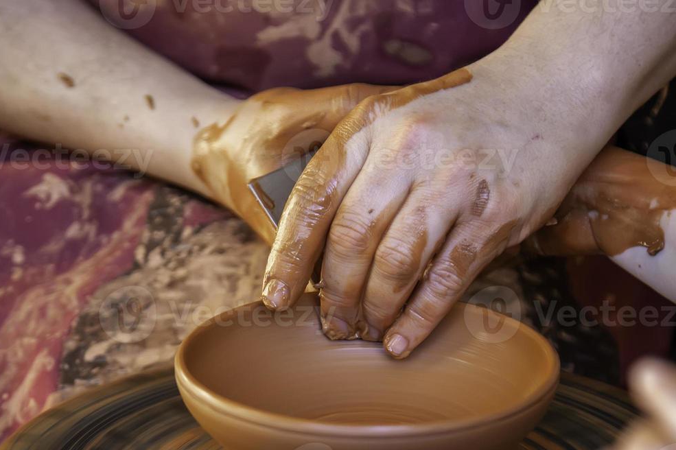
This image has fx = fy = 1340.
<question>Please report the distance between the lens and the clay bowl. Measure in centimeters.</question>
<answer>65.8</answer>
<question>Please report the distance between the lens and the spot at [27, 95]. Measure in centimeters.</question>
<answer>81.3</answer>
<question>Please report the distance between the lens and the spot at [539, 59]. Measure in centimeters.</question>
<answer>67.3</answer>
<question>Please report the distance between the lens and the spot at [572, 111]. Measure in centimeters.</question>
<answer>66.8</answer>
<question>Please report the distance between the lens and the spot at [489, 430]. Measure in centimeters.</question>
<answer>55.3</answer>
<question>Not the pixel distance, the real one: how far is the spot at [572, 111] from the clay bowl seen at [365, 405], in centimeters?</question>
<answer>17.9</answer>
